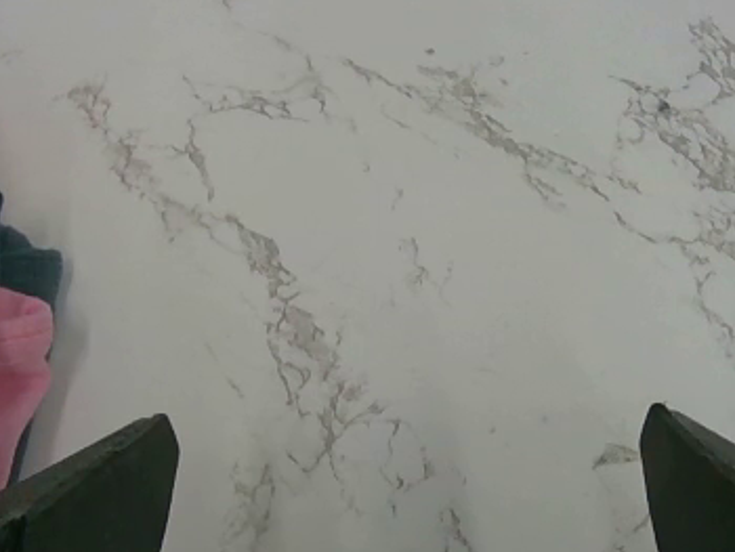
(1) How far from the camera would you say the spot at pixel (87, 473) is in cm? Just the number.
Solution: 11.2
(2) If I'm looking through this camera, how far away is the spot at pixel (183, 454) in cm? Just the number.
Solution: 22.8
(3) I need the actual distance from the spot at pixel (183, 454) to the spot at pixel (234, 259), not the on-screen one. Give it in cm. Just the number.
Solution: 6.6
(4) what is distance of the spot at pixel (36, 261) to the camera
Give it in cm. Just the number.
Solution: 24.8
